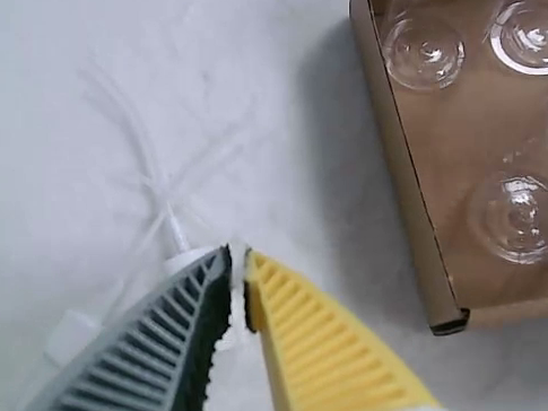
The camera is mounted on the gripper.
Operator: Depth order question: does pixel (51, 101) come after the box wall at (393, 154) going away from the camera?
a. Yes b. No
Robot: a
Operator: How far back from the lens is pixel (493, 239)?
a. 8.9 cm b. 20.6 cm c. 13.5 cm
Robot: b
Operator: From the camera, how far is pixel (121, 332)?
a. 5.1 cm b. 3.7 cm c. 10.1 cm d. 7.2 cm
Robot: c
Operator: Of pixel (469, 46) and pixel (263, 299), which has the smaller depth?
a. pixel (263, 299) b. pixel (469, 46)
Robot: a
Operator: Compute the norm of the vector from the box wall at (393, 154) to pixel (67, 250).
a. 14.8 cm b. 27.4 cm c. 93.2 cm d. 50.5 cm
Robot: a
